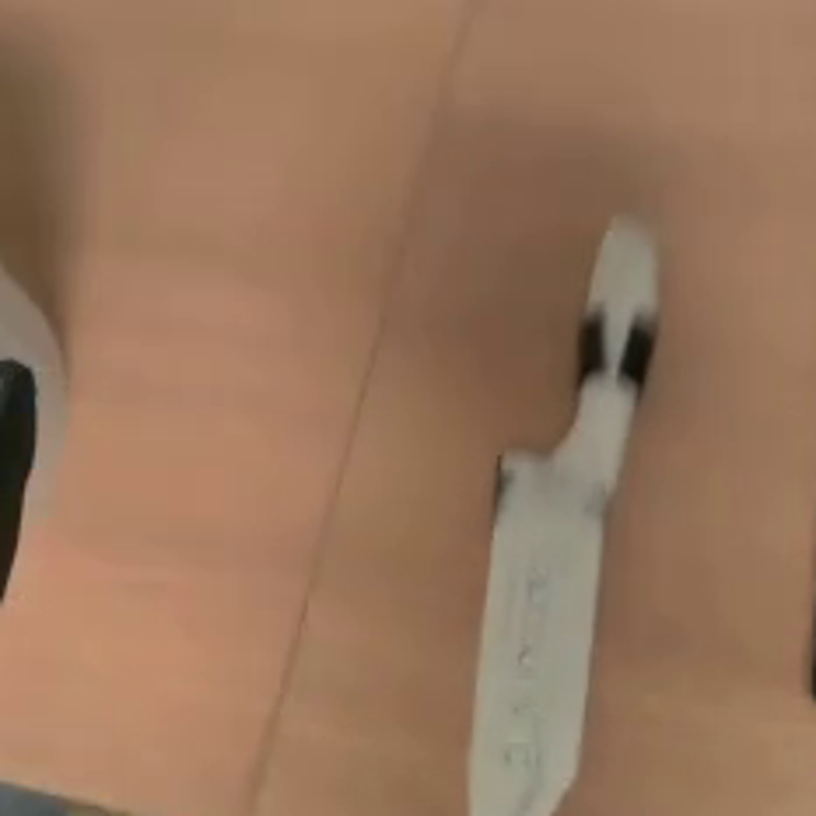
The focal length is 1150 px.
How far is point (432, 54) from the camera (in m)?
0.590
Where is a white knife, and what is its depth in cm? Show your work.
Location: (551, 495)
Edge pixels: (495, 534), (602, 553)
Size in pixels = √((602 − 495)² + (553 − 534)²) = 109 px
Physical size ≈ 4.3 cm
Depth = focal length × physical size ÷ size in pixels = 1150 × 4.3 ÷ 109 = 45.4 cm
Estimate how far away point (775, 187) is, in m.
0.529
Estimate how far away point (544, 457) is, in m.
0.483
